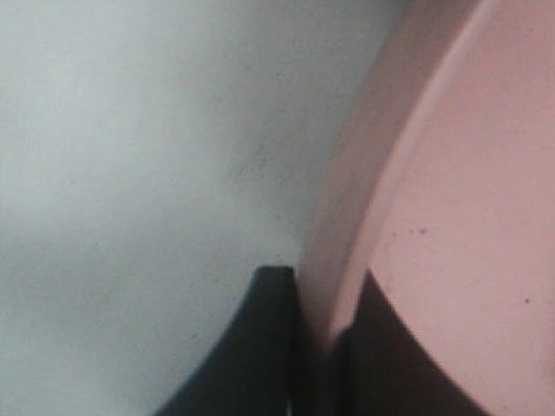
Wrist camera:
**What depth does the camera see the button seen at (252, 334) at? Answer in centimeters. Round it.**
button not visible

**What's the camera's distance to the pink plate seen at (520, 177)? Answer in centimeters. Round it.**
12

